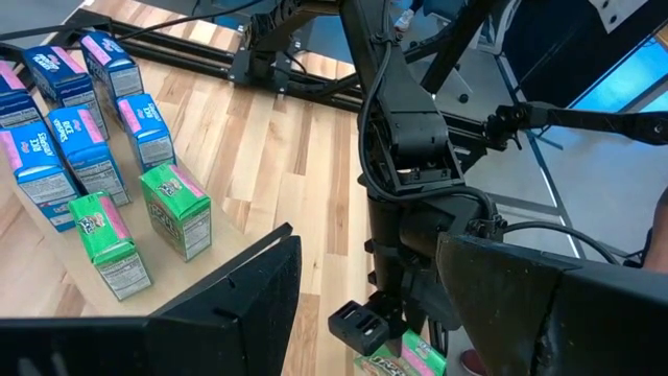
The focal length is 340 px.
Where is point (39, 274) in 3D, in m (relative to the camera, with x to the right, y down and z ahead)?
(-0.396, 0.110, 0.444)

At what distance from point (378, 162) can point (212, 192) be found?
38.7 centimetres

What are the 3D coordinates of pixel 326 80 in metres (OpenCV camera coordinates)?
(-0.028, -0.275, 0.845)

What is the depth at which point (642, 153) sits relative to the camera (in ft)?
12.270

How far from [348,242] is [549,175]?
2.902m

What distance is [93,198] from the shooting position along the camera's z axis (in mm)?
340

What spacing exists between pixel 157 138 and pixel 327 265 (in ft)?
1.095

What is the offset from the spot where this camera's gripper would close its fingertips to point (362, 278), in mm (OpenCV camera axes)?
(35, 136, 490)

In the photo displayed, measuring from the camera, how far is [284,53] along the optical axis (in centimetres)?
78.7

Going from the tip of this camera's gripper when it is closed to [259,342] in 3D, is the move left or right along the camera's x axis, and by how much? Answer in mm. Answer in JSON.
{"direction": "left", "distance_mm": 26}

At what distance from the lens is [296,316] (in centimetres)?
52.4

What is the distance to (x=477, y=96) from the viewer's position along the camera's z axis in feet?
9.901

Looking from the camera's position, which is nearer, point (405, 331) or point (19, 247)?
point (405, 331)

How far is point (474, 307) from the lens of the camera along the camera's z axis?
8.2 centimetres

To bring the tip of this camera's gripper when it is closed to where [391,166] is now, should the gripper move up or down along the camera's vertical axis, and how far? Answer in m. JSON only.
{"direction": "up", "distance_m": 0.041}

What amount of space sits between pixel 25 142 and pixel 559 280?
1.573ft

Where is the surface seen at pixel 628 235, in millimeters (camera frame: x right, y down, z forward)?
(2401, 366, 2749)

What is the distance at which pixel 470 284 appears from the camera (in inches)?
3.28

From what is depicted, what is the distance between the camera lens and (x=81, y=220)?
1.077ft

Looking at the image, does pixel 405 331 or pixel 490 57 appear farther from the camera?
pixel 490 57

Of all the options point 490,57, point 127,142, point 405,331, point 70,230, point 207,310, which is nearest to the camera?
point 207,310

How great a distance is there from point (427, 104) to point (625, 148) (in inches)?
180.06

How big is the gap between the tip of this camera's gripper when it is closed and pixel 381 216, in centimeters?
19.7

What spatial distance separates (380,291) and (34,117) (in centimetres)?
46.6

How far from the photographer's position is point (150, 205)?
1.347 ft

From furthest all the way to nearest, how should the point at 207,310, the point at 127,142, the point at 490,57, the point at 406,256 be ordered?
the point at 490,57 > the point at 127,142 > the point at 406,256 > the point at 207,310
